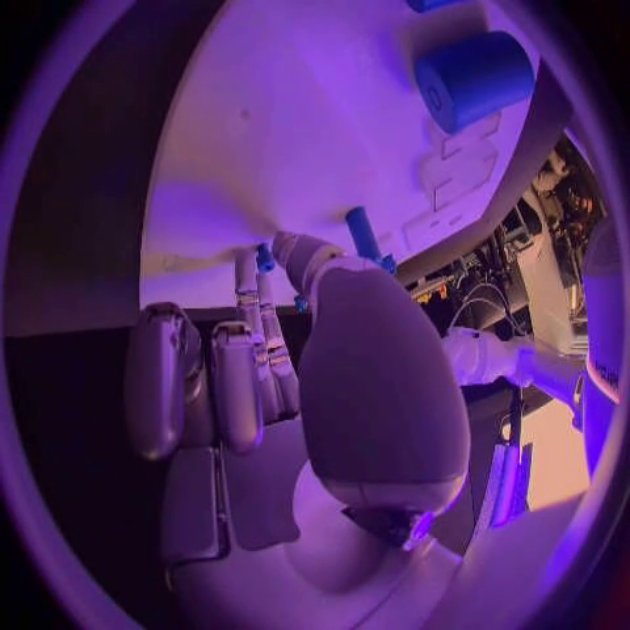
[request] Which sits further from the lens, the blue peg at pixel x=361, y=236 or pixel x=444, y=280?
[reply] Of pixel x=444, y=280 and the blue peg at pixel x=361, y=236, the more distant from the viewpoint is pixel x=444, y=280.
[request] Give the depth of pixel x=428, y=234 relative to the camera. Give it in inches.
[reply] In camera coordinates, pixel x=428, y=234 has a depth of 8.8 in.
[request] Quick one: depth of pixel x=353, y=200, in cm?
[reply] The camera is separated from pixel x=353, y=200 by 12.9 cm.
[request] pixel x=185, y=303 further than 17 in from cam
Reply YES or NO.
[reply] NO.
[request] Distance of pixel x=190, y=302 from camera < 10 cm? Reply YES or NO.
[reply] NO.
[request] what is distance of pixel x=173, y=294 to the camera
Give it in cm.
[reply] In this image, the depth of pixel x=173, y=294 is roughly 14.9 cm.
